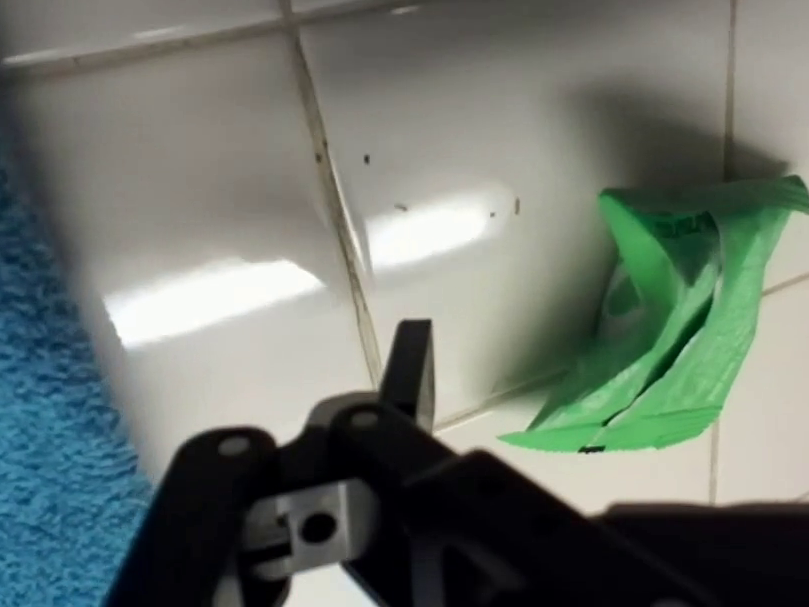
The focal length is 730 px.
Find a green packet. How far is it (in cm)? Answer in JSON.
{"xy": [638, 395], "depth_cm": 19.1}
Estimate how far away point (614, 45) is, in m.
0.176
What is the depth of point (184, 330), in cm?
16.1
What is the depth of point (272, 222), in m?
0.159
